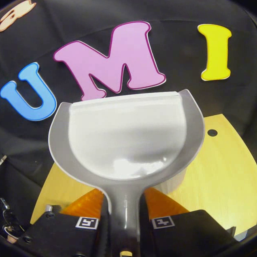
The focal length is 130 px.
Query: Tell me the distance from the viewpoint to pixel x=102, y=150. I need it in mm.
Result: 163 mm
Query: what is distance of pixel x=73, y=58 to the camera
I need it in mm.
Result: 379 mm
Query: I'm wondering how far the dustpan at x=125, y=141 is from pixel x=34, y=137. I need it in mm.
Result: 770 mm
Query: Give the 3D distance separating pixel x=135, y=88 and pixel x=89, y=113. I need it in mm.
Result: 364 mm
Query: Work out how much farther pixel x=135, y=88 lies from the camera than the dustpan at x=125, y=141 does. I need it in mm.
Result: 333 mm
Query: i need the depth for pixel x=89, y=113
I need it in mm.
Result: 182 mm
